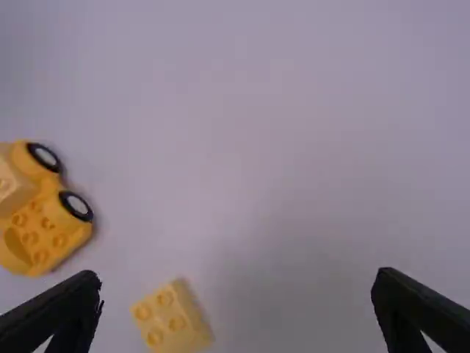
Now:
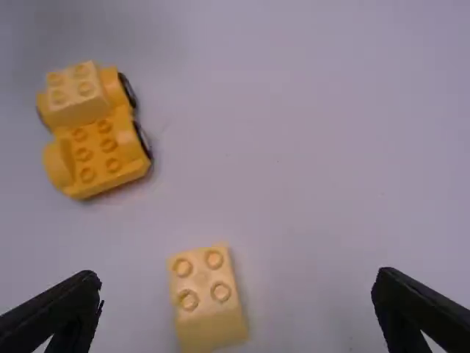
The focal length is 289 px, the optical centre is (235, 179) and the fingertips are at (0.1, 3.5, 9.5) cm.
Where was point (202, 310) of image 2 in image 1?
[167, 341]
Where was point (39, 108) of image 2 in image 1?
out of view
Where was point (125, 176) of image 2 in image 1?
[73, 245]
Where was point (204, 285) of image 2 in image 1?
[163, 321]
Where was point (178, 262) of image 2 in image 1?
[139, 310]
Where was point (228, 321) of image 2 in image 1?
[190, 342]
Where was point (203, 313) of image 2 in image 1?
[169, 343]
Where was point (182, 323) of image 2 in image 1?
out of view
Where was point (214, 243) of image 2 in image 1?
[163, 284]
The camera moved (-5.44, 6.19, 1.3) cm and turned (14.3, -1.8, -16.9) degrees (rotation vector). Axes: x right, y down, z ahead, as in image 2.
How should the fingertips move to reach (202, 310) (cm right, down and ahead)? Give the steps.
Match in image 1: (167, 341)
Lens distortion: small
Corrected for the turn = (167, 341) rotated by (-14.3, 1.8, 16.9) degrees = (101, 417)
Disparity in y = 417 − 310 = 107 px
Pixels from centre = 417 − 179 = 238 px
Depth = (focal length × move down − pixels from centre × move ahead) ÷ disparity = (289 × 6.19 − 238 × 1.3) ÷ 107 = (1788.91 − 309.4) ÷ 107 = 1479.51 ÷ 107 = 13.8 cm
Right of the camera = (x − centre x) × depth ÷ focal length = (202 − 235) × 13.8 ÷ 289 = -1.6 cm
Down from the camera = (y − centre y) × depth ÷ focal length = (310 − 179) × 13.8 ÷ 289 = 6.3 cm
From the fingertips = (right, down, depth) − fingertips = (-1.6, 6.3, 13.8) − (0.1, 3.5, 9.5) = (-1.7, 2.8, 4.3) cm
Is that point where the fingertips would close? no
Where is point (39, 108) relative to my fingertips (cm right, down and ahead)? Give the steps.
Match in image 1: out of view, so can't triangulate
Depth ≈ 18.3 cm
Right of the camera ≈ -12.6 cm
Down from the camera ≈ -4.6 cm
From the fingertips = (right, down, depth) − fingertips = (-12.6, -4.6, 18.3) − (0.1, 3.5, 9.5) = (-12.7, -8.1, 8.8) cm
Is that point where the fingertips would close? no
